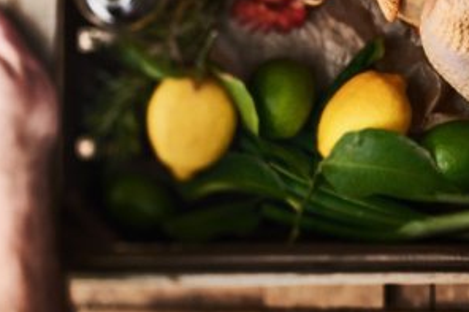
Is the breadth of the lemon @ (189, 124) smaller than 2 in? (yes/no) no
